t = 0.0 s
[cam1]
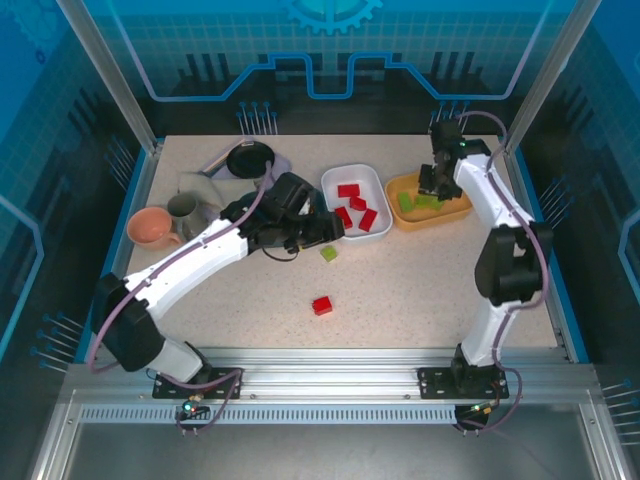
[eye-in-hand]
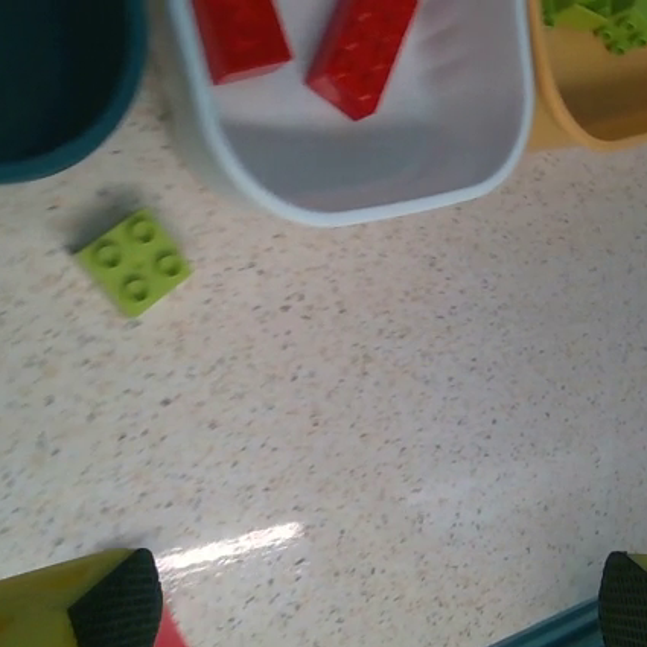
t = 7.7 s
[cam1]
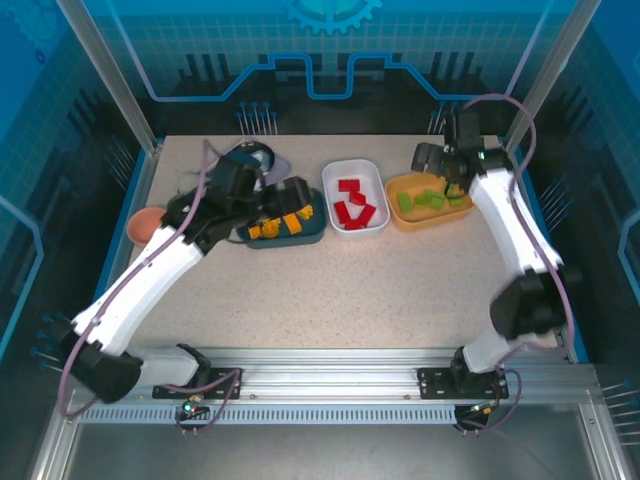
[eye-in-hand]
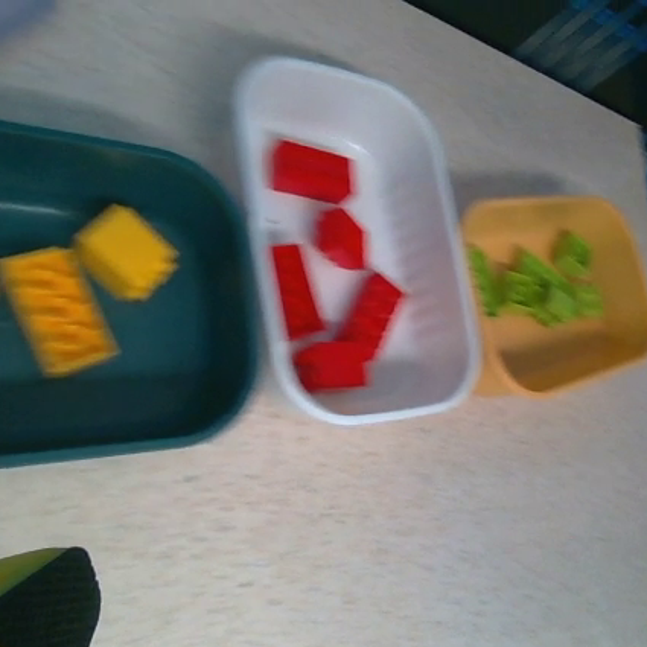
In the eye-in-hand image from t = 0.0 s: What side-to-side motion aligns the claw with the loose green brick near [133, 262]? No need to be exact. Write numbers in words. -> left: ten centimetres
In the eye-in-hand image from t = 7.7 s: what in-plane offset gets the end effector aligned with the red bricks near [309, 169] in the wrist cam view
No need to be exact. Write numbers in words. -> left: five centimetres and up: zero centimetres
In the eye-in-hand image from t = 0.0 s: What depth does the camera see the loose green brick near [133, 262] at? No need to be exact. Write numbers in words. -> twenty-three centimetres
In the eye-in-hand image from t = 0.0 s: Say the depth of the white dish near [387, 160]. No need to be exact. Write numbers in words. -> thirty-one centimetres
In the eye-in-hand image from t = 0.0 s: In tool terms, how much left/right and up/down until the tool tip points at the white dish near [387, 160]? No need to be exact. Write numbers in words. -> right: zero centimetres and up: three centimetres
